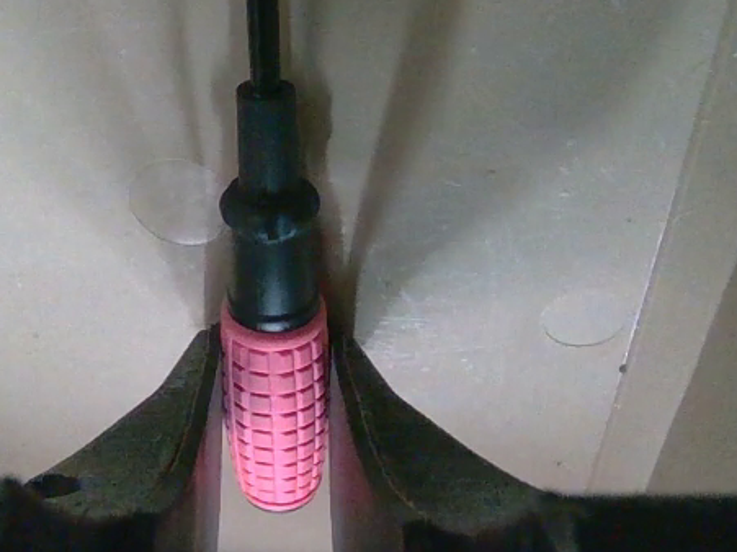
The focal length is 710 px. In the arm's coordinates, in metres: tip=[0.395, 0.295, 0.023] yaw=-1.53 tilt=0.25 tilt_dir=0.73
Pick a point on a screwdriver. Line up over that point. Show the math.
Screwdriver: pixel (273, 298)
Spot straight below the gripper: (279, 344)
Offset right in the image ≈ 0.001 m
Offset up in the image ≈ 0.027 m
Image right, in the arm's axes = (cos(yaw), sin(yaw)) = (cos(-1.53), sin(-1.53)) = (0.041, -0.999)
Image up, in the arm's axes = (-sin(yaw), cos(yaw)) = (0.999, 0.041)
Move = offset right × image right + offset up × image up = 0.001 × (0.041, -0.999) + 0.027 × (0.999, 0.041) = (0.027, 0.000) m
Target = tip + move = (0.395, 0.295) + (0.027, 0.000) = (0.422, 0.295) m
Distance to move = √(0.027² + 0.000²) = 0.027 m
Lined up to begin with (within 0.02 m)? 0.027 ≥ 0.02, so no
